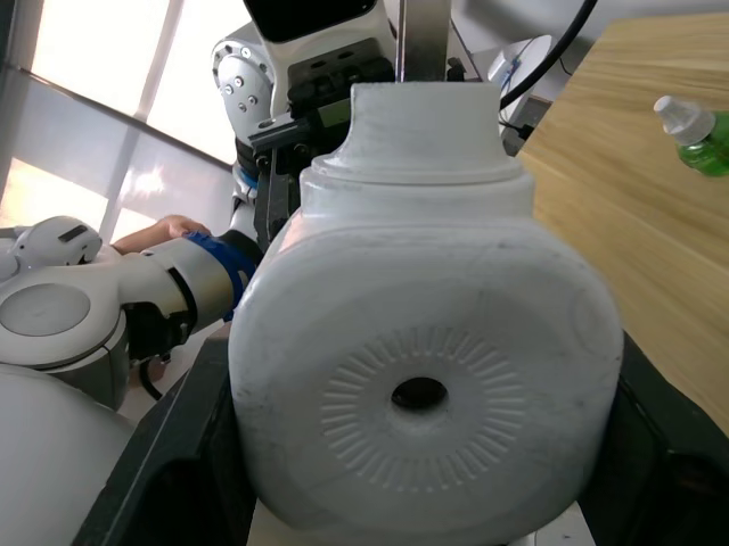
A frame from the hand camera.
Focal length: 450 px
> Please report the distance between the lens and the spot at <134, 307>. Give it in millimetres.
About 255 millimetres.
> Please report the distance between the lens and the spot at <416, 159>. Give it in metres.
0.064 metres.
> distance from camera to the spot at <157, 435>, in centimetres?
I'd estimate 6.0 centimetres.
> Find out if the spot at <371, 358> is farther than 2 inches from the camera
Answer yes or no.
Yes.
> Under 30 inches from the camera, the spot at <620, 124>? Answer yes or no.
Yes.
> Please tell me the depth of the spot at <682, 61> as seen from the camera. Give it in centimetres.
Depth: 41.9 centimetres.
